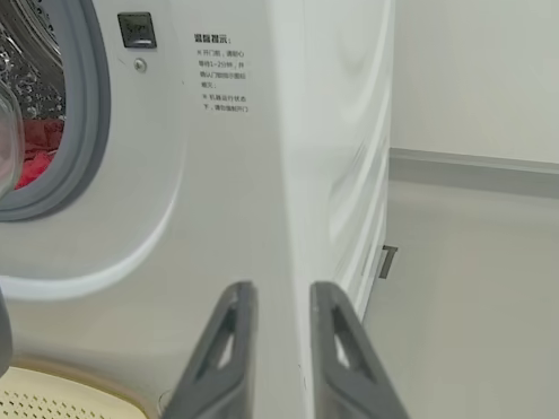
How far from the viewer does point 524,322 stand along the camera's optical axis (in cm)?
79.4

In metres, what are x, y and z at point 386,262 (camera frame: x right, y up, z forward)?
(0.176, -0.087, 0.927)

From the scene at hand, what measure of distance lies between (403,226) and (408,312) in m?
0.23

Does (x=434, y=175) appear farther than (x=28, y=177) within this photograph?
Yes

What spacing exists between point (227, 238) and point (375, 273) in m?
0.49

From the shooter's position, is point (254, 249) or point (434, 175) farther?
point (434, 175)

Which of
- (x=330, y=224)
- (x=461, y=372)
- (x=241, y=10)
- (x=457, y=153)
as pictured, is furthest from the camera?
(x=457, y=153)

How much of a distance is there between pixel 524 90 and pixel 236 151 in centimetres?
70.9

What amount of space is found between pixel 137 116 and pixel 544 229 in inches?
31.89

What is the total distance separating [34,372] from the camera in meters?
0.57

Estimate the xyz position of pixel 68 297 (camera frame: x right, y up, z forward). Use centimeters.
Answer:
(-19.8, -8.1, 51.0)

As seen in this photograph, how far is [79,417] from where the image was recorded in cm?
57.8

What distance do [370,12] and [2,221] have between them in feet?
1.29

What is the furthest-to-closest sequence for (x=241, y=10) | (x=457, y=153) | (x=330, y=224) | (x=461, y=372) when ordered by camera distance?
(x=457, y=153) → (x=461, y=372) → (x=330, y=224) → (x=241, y=10)

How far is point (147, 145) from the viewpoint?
1.357 feet

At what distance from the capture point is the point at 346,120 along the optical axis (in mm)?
507

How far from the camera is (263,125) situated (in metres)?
0.36

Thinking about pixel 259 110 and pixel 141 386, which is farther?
pixel 141 386

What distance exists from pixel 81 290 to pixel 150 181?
145 millimetres

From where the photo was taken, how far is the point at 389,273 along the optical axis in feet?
2.95

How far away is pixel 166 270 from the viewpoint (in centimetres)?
45.5

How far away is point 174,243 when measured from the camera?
43.6 cm

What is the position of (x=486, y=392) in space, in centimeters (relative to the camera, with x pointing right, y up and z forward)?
(26.1, -23.0, 68.8)
